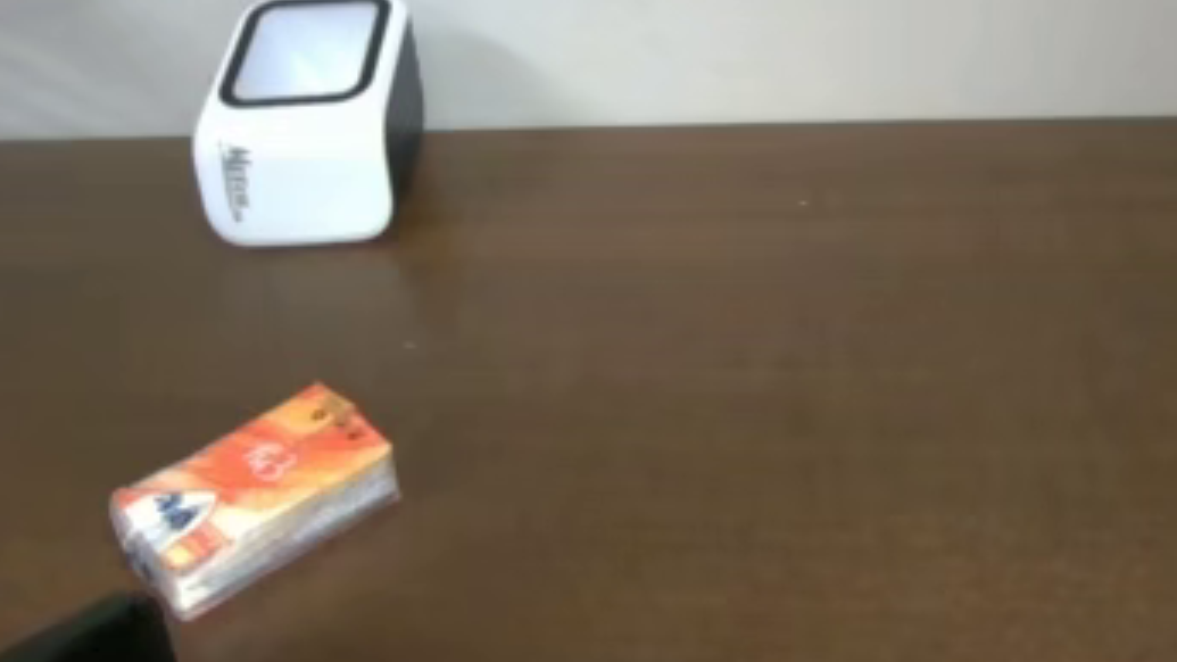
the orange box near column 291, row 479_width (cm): 4.4
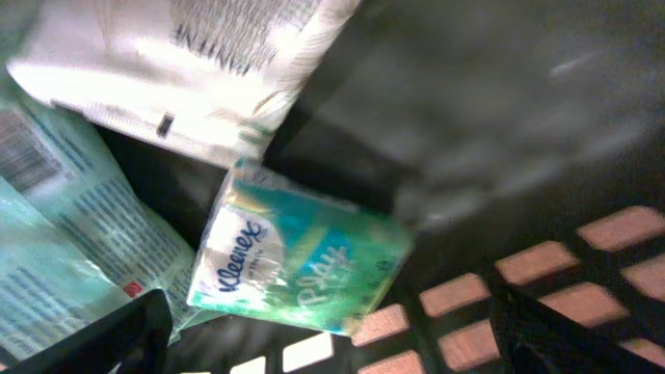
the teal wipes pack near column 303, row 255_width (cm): 5.2
